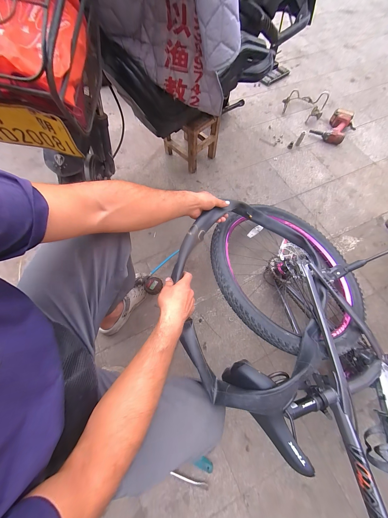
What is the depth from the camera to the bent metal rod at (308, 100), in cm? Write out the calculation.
Opposite edges: (282, 102), (327, 102)
True size across the view ≈ 31.5 cm
Apparent size = 327 - 282 = 45 px
Focal length ≈ 180 px
Distance from the camera = focal length * true size / apparent size = 180 * 31.5 / 45 = 126.0 cm
